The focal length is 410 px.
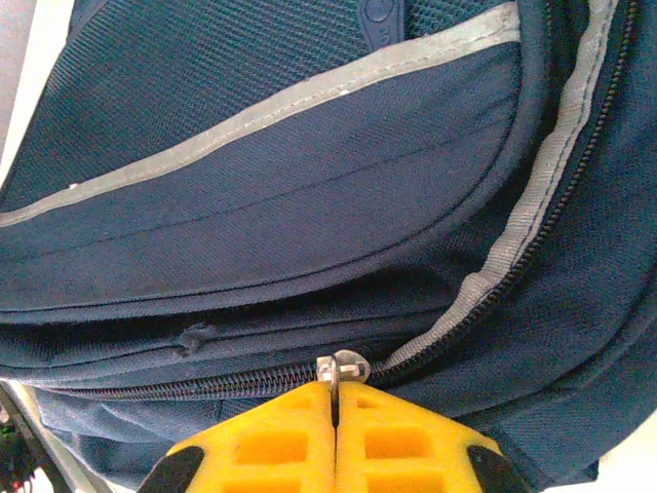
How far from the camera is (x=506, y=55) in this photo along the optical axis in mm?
92

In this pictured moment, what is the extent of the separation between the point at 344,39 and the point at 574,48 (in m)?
0.056

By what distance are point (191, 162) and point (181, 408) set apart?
0.078m

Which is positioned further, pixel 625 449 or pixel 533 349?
pixel 625 449

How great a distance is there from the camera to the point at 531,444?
0.107 metres

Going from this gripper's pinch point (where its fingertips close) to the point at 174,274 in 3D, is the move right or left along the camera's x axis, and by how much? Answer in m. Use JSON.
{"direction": "left", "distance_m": 0.048}

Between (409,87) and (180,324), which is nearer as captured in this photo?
(409,87)

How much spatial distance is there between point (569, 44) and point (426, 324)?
0.242 ft

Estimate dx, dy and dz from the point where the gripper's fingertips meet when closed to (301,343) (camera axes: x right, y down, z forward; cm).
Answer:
(-0.8, -1.1, 1.4)

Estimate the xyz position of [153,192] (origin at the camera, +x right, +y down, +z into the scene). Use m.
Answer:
(-0.059, -0.020, 0.136)

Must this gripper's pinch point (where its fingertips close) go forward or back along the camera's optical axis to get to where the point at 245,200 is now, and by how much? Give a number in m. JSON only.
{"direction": "forward", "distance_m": 0.025}

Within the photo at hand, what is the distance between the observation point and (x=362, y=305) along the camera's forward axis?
0.107 meters

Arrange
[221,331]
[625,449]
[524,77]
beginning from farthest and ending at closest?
[625,449] > [221,331] > [524,77]

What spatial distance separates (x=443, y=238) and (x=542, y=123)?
3.5cm

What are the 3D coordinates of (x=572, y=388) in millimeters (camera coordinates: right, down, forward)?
(58, 33, 96)

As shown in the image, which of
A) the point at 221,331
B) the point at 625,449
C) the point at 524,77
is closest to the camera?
the point at 524,77

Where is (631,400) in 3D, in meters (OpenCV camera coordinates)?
(0.073, 0.036, 0.096)

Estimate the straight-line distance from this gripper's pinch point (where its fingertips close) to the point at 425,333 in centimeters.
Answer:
2.9

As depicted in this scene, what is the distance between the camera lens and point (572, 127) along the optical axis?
3.57 inches

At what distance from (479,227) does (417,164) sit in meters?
0.022

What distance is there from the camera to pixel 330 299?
111 millimetres

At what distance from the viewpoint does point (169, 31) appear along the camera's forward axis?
138 millimetres

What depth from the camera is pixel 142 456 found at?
0.492 feet

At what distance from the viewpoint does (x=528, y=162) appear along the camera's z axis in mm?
95

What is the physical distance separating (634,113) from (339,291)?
0.264 feet

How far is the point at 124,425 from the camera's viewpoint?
0.140 m
